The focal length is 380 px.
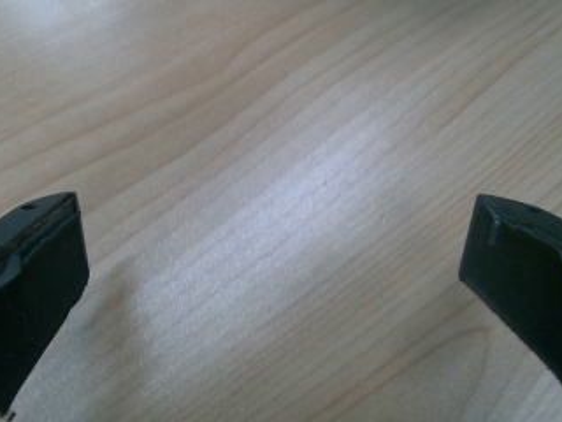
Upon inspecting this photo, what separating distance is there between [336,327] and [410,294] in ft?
0.082

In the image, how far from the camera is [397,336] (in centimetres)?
11.1

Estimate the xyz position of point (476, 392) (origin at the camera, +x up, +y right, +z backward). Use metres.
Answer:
(-0.049, 0.052, -0.107)

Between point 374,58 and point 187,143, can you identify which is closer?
point 187,143

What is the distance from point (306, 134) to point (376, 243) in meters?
0.045

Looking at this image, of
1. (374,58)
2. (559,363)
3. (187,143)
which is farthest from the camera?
(374,58)

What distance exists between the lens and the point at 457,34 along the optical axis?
0.166 metres

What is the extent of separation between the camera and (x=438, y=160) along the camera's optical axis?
138 mm

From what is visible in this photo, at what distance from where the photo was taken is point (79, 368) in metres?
0.098

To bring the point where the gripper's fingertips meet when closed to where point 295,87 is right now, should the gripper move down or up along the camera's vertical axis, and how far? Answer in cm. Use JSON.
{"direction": "up", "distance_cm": 4.9}

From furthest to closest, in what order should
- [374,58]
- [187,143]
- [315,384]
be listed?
[374,58]
[187,143]
[315,384]

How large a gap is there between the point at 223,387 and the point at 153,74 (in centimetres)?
11.2

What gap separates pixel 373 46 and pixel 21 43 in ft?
0.460

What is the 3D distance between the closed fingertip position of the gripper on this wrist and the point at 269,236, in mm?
11

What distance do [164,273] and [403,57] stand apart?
4.92 inches

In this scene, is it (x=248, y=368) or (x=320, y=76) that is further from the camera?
(x=320, y=76)

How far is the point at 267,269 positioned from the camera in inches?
4.54

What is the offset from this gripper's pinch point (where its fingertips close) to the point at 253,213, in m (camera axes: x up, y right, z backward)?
(0.001, -0.009, -0.011)

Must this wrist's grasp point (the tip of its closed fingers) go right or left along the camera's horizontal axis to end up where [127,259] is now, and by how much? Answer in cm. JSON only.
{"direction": "left", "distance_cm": 4.7}

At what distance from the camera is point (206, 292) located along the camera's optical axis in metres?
0.111

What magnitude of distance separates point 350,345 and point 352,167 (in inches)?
2.29

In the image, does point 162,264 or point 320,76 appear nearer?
point 162,264

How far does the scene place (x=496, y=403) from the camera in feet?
0.348

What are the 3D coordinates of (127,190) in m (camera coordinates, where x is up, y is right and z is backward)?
(0.007, -0.050, -0.121)

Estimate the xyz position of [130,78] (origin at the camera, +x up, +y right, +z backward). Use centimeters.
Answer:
(5.0, -5.7, -14.0)

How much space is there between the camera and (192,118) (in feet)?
0.443

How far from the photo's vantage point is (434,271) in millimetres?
120
